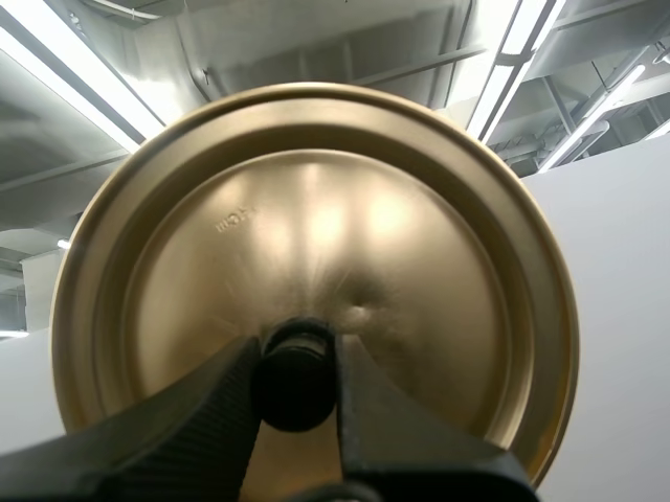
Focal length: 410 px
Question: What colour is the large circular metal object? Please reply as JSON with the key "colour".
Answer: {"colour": "gold"}

Question: In this picture, how far from the camera is the point at [599, 221]? [feet]
Answer: 1.6 feet

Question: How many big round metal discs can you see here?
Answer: Just one

Question: Find the distance between the knob @ [295, 378] and the camera. [feet]
Answer: 0.4 feet

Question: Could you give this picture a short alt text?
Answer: Gripper at a round gold metal lid under bright ceiling lights

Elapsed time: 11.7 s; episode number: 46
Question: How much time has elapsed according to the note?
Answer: The elapsed time is 11.7 s.

Question: I'm trying to tell which is farther from the camera, the point at [544, 93] or the point at [512, 60].
Answer: The point at [544, 93]

